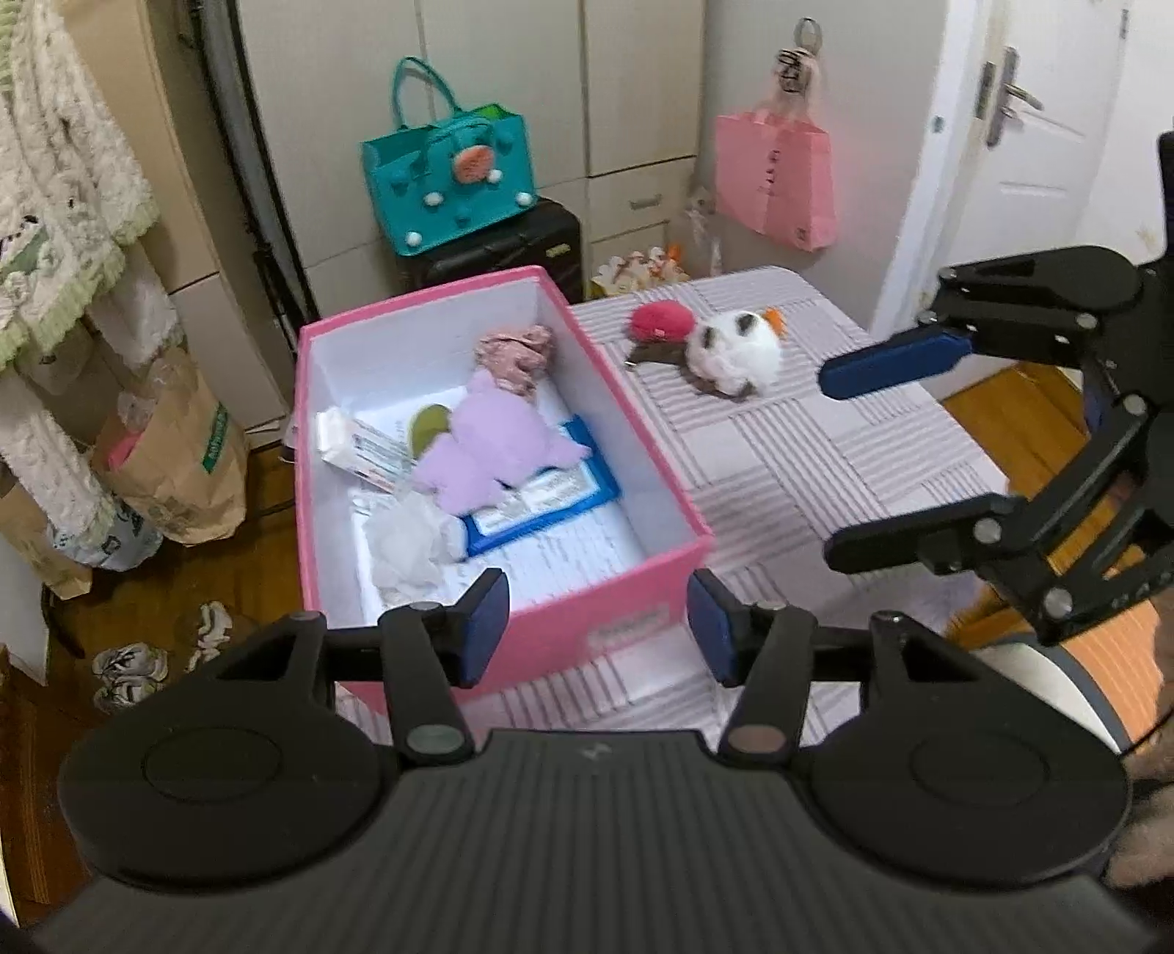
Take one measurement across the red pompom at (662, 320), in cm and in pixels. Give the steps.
Physical size ≈ 6.3 cm
Opposite edges: (630, 322), (694, 320)
Apparent size = √((694 − 630)² + (322 − 320)²) = 64 px
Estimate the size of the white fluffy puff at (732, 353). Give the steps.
Physical size ≈ 8.5 cm
Opposite edges: (686, 359), (781, 347)
Apparent size = √((781 − 686)² + (359 − 347)²) = 96 px
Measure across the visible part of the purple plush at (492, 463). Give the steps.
Physical size ≈ 9.6 cm
Opposite edges: (453, 515), (535, 410)
Apparent size = √((535 − 453)² + (515 − 410)²) = 133 px
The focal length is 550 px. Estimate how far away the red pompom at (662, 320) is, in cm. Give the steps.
Distance from the camera = focal length × physical size / apparent size = 550 × 6.3 / 64 = 54.1 cm
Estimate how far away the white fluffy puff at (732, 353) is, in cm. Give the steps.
Distance from the camera = focal length × physical size / apparent size = 550 × 8.5 / 96 = 48.7 cm
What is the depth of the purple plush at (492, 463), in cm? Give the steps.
Distance from the camera = focal length × physical size / apparent size = 550 × 9.6 / 133 = 39.7 cm
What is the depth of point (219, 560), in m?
1.089
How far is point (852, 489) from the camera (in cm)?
41.7
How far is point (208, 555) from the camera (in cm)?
109.8
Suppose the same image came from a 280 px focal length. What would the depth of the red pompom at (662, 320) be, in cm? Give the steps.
Distance from the camera = focal length × physical size / apparent size = 280 × 6.3 / 64 = 27.6 cm
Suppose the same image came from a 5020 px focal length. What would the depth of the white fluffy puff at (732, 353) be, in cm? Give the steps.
Distance from the camera = focal length × physical size / apparent size = 5020 × 8.5 / 96 = 444.5 cm
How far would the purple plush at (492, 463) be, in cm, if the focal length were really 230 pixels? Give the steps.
Distance from the camera = focal length × physical size / apparent size = 230 × 9.6 / 133 = 16.6 cm
